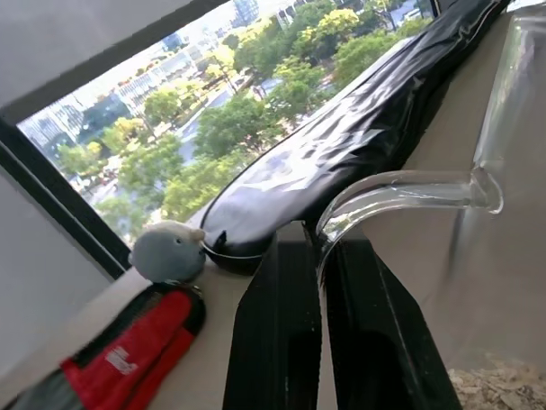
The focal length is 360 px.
Prompt: From where this photo was taken, how far away is the spot at pixel (249,254) in cm? Leave out the unit.
Response: 30.2

Prompt: Please tell me the depth of the spot at pixel (396,85) as seen from the camera. [cm] Leave out the unit.
Response: 38.1

Prompt: Compute the depth of the spot at pixel (259,215) in camera coordinates. [cm] Leave out the unit.
Response: 32.8

Prompt: How far from the spot at pixel (67,227) is the spot at pixel (259,215) in cm? Leave out the unit.
Response: 41.3

Prompt: Could you figure out which of the spot at pixel (67,227) and the spot at pixel (138,391) is farther away?
Response: spot at pixel (67,227)

Prompt: depth from camera for the spot at pixel (85,405)
[cm] Leave out the unit.
Response: 25.2

Prompt: Give the depth of the spot at pixel (133,375) relative to the camera. [cm] Leave out the unit.
Response: 25.6

